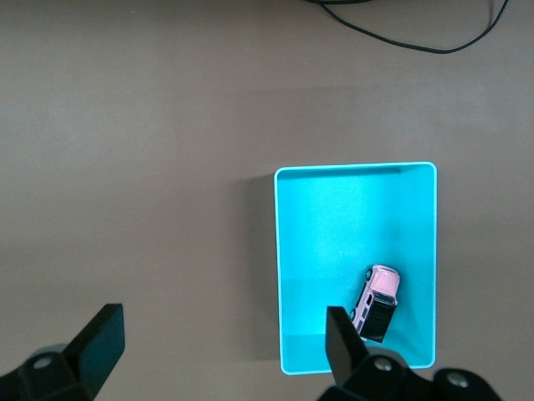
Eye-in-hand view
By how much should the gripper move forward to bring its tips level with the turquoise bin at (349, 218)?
0.402m

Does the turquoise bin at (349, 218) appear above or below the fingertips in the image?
above

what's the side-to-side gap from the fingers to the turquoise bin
right: 0.176m

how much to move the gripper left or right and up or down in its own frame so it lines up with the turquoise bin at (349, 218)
right: 0.176m and down: 0.037m

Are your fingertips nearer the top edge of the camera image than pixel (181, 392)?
yes

